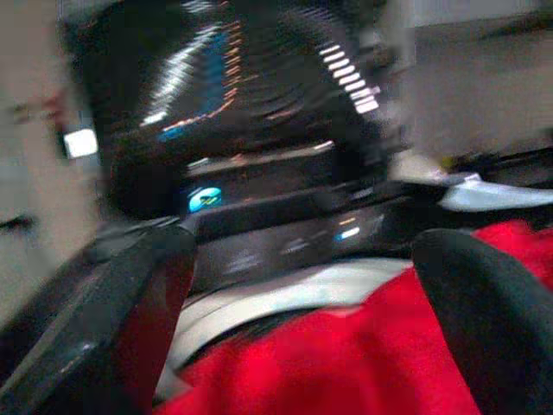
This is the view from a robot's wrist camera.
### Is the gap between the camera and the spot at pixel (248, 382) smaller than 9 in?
Yes.

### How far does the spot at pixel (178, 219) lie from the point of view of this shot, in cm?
53.1

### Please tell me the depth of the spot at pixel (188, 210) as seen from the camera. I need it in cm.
53.3

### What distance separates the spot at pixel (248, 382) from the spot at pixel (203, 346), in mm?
435

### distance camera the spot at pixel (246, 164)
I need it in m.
0.525

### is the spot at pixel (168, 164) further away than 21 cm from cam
Yes.

